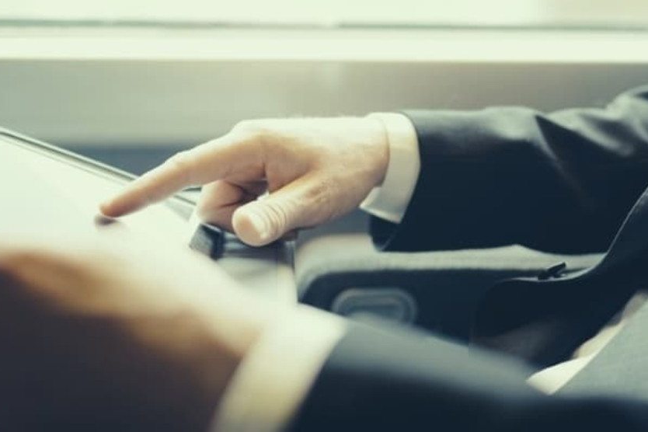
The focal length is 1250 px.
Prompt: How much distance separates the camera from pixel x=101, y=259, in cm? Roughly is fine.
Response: Around 53 cm

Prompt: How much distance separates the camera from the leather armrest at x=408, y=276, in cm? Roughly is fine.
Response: Around 87 cm

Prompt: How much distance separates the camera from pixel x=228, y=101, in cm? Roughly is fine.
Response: Around 90 cm

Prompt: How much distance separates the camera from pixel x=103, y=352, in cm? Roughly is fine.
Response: Around 51 cm

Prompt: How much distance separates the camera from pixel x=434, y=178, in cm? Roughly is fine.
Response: Around 78 cm

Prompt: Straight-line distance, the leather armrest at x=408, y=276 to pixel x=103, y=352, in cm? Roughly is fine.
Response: Around 38 cm

